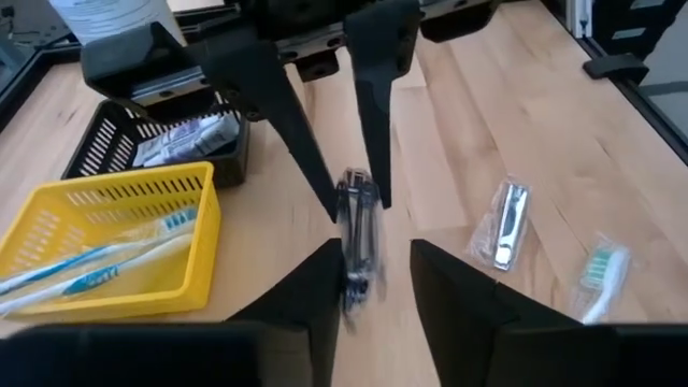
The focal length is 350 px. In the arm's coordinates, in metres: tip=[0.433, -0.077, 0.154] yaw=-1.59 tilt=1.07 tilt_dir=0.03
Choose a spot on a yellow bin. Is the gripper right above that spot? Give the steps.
Yellow bin: at (80, 210)
Going straight down, the gripper lands at: (385, 381)
Error right in the picture: about -0.255 m
Error up in the picture: about 0.132 m
Picture right, in the arm's axes = (cos(yaw), sin(yaw)) = (cos(-1.59), sin(-1.59)) = (-0.019, -1.000)
Picture up, in the arm's axes = (-sin(yaw), cos(yaw)) = (1.000, -0.019)
Move = error right * picture right + error up * picture up = -0.255 * (-0.019, -1.000) + 0.132 * (1.000, -0.019) = (0.137, 0.252) m
Goal = tip + move = (0.433, -0.077) + (0.137, 0.252) = (0.570, 0.175) m
Length of the move = sqrt(0.137^2 + 0.252^2) = 0.287 m
Lined up (within 0.02 m)? 0.287 >= 0.02, so no
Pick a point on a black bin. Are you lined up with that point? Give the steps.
Black bin: at (118, 130)
Going straight down, the gripper lands at: (385, 381)
Error right in the picture: about -0.255 m
Error up in the picture: about 0.228 m
Picture right, in the arm's axes = (cos(yaw), sin(yaw)) = (cos(-1.59), sin(-1.59)) = (-0.019, -1.000)
Picture up, in the arm's axes = (-sin(yaw), cos(yaw)) = (1.000, -0.019)
Move = error right * picture right + error up * picture up = -0.255 * (-0.019, -1.000) + 0.228 * (1.000, -0.019) = (0.233, 0.251) m
Goal = tip + move = (0.433, -0.077) + (0.233, 0.251) = (0.666, 0.174) m
Length of the move = sqrt(0.233^2 + 0.251^2) = 0.342 m
Lined up (within 0.02 m)? 0.342 >= 0.02, so no
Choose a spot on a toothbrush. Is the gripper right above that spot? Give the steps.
Toothbrush: at (607, 264)
Going straight down, the gripper lands at: (385, 381)
Error right in the picture: about 0.159 m
Error up in the picture: about 0.064 m
Picture right, in the arm's axes = (cos(yaw), sin(yaw)) = (cos(-1.59), sin(-1.59)) = (-0.019, -1.000)
Picture up, in the arm's axes = (-sin(yaw), cos(yaw)) = (1.000, -0.019)
Move = error right * picture right + error up * picture up = 0.159 * (-0.019, -1.000) + 0.064 * (1.000, -0.019) = (0.061, -0.160) m
Goal = tip + move = (0.433, -0.077) + (0.061, -0.160) = (0.494, -0.237) m
Length of the move = sqrt(0.061^2 + (-0.160)^2) = 0.171 m
Lined up (within 0.02 m)? 0.171 >= 0.02, so no
